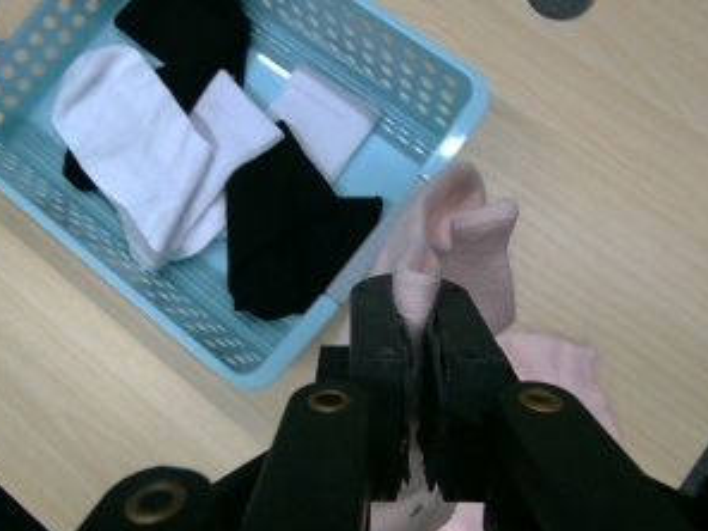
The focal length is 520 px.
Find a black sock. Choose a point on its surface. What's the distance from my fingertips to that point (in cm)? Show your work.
Where the fingertips would meet: pixel (399, 317), depth ≈ 11.2 cm
Black sock: pixel (300, 228), depth ≈ 34.0 cm
Forward = object depth - fingertip depth = 34.0 - 11.2 = 22.8 cm
Right of the fingertips ≈ -4.6 cm
Down from the fingertips ≈ -4.5 cm
Straight-line distance = √(forward² + right² + down²) = √(22.8² + (-4.6)² + (-4.5)²) = 23.7 cm
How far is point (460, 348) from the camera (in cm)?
8.0
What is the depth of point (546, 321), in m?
0.34
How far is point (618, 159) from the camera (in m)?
0.35
